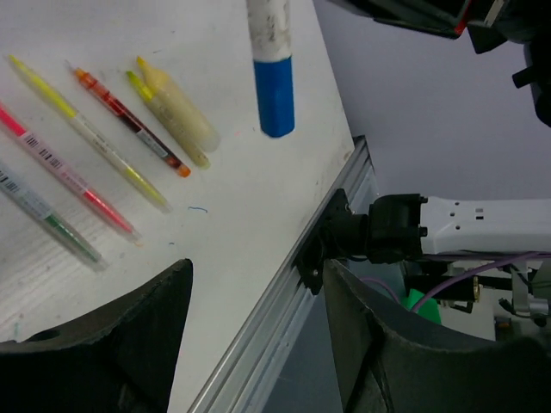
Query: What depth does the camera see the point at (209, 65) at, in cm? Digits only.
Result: 35
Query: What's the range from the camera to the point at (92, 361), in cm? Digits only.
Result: 6
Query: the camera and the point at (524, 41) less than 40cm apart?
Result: Yes.
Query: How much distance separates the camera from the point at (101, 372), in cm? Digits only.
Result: 7
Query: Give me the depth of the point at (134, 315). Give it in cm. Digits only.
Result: 9
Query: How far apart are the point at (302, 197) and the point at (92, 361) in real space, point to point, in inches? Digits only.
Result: 17
